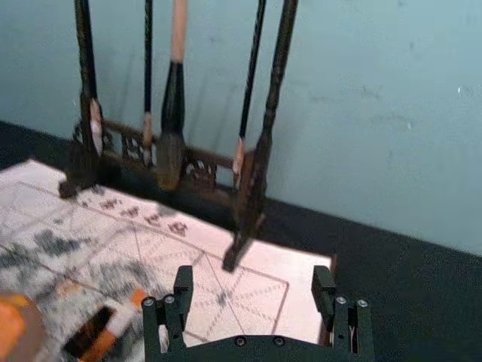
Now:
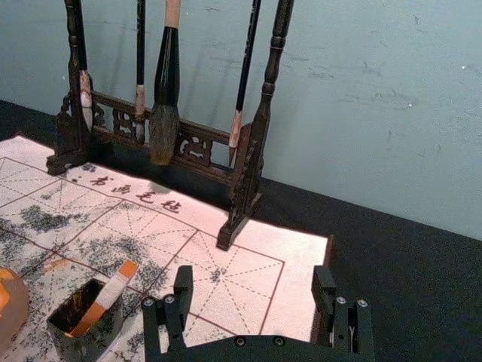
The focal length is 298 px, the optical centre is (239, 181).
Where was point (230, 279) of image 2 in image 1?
[235, 302]
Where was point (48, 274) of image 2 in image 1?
[61, 299]
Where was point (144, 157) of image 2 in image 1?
[152, 180]
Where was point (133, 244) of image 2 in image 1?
[141, 268]
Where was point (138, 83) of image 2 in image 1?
[145, 111]
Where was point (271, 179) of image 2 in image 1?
[275, 200]
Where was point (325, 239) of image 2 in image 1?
[329, 259]
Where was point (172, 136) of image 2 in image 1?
[179, 161]
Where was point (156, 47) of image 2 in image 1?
[162, 74]
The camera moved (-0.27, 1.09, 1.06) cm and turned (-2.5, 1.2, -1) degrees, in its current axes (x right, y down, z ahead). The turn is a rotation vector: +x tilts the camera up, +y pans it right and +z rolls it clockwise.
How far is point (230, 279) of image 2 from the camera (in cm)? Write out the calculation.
Same point in image 1: (235, 302)
Lens distortion: small
With the camera's turn undone = (235, 302) rotated by (2.5, -1.2, 1) degrees = (227, 287)
Shift in y = 287 − 279 = 8 px, too small to triangulate
Depth by eye ≈ 27.8 cm
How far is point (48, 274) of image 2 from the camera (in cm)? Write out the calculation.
Same point in image 1: (61, 299)
Lens distortion: small
With the camera's turn undone = (61, 299) rotated by (2.5, -1.2, 1) degrees = (53, 282)
Shift in y = 282 − 274 = 8 px, too small to triangulate
Depth by eye ≈ 25.4 cm
